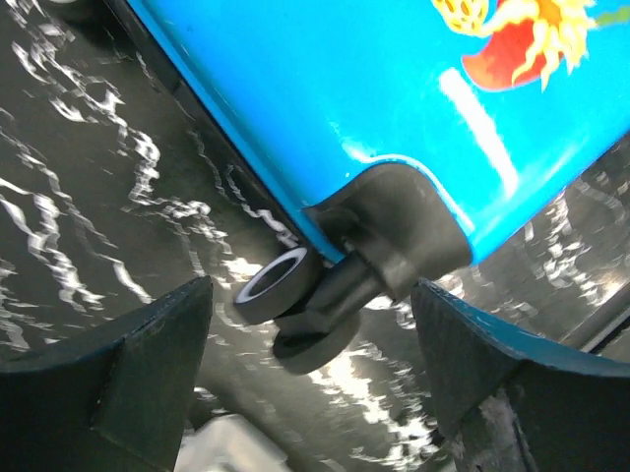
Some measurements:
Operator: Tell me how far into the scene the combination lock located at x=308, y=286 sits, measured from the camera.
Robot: I don't see any combination lock in this image.
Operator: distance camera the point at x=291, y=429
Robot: 15.9 inches
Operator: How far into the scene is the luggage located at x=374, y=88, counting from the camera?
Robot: 6.2 inches
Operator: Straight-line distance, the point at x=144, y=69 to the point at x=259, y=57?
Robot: 9.9 inches
